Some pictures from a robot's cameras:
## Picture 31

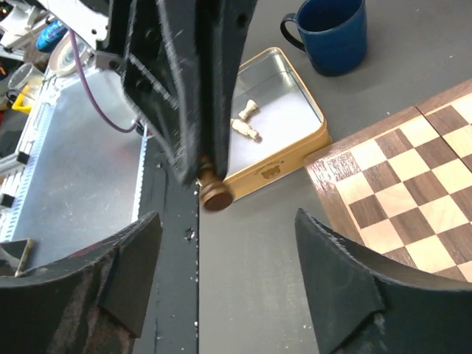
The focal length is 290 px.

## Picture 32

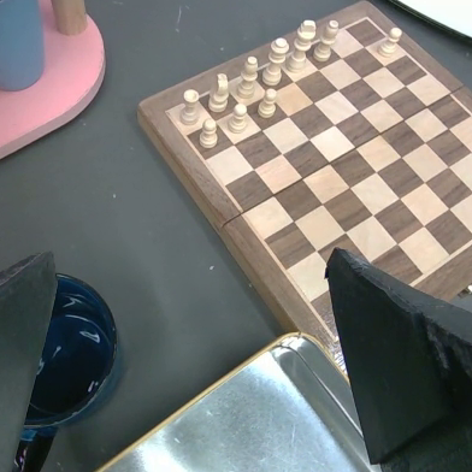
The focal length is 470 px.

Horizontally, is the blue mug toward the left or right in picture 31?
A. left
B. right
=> B
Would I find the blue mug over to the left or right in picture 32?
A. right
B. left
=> B
